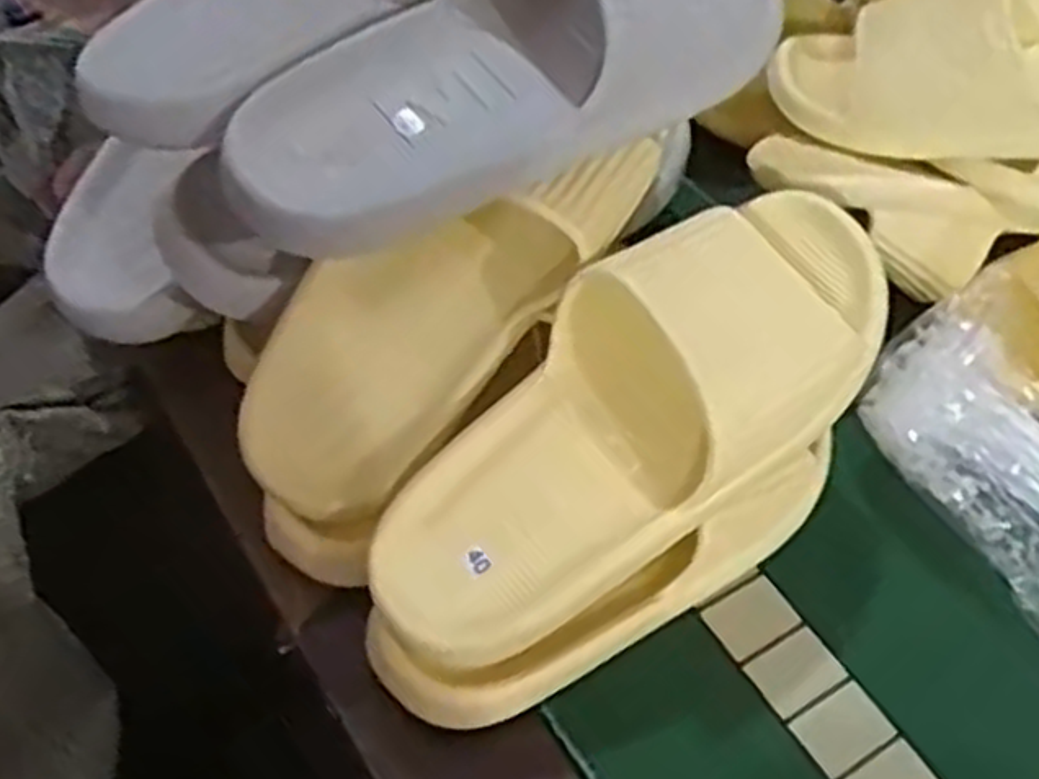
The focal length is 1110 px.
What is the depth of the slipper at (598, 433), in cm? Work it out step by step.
Edges: (373, 603), (866, 235)
True span parallel to the image plane ≈ 25.1 cm
Span in pixels = sqrt((866 - 373)^2 + (603 - 235)^2) = 615 px
Distance from the camera = focal length * true span / span in pixels = 1110 * 25.1 / 615 = 45.3 cm
